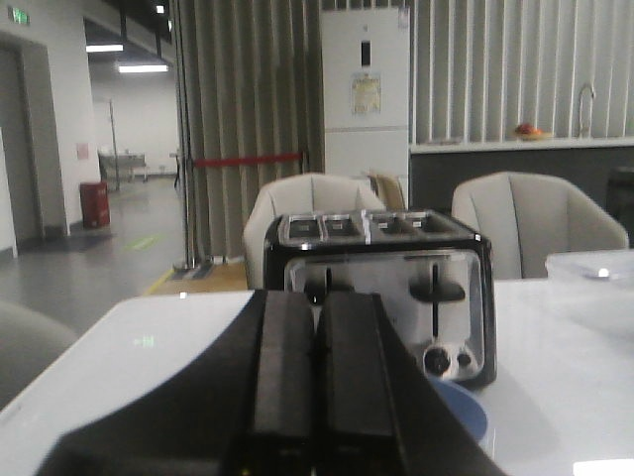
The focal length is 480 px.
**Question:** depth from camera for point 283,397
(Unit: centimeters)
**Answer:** Depth: 7.8 centimeters.

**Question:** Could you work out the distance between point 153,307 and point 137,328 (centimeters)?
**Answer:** Around 9.2 centimeters.

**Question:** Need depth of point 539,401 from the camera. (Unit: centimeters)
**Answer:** The depth is 52.4 centimeters.

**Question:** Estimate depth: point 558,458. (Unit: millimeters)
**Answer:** The depth is 430 millimeters.

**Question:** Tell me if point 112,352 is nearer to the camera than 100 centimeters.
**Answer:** Yes.

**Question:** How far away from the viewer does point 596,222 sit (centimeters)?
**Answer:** 135.0 centimeters, roughly.

